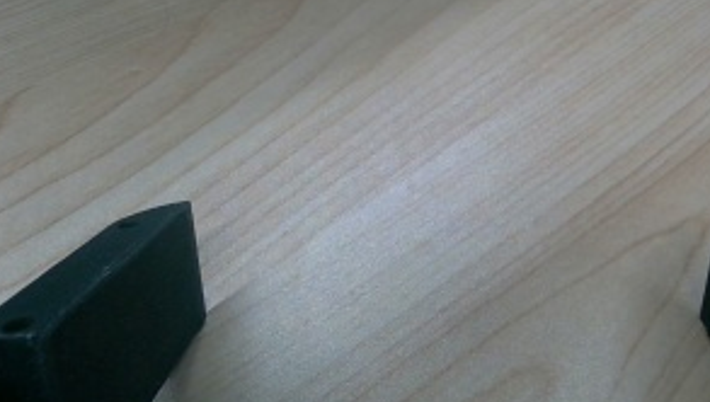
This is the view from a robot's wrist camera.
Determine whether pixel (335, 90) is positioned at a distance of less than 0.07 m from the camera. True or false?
False
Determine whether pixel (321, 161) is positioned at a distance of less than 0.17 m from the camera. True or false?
True
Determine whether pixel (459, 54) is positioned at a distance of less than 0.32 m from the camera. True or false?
True
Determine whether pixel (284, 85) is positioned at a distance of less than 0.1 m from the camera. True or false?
False
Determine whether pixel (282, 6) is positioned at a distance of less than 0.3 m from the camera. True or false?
True
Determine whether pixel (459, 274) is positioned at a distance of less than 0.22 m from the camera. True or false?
True
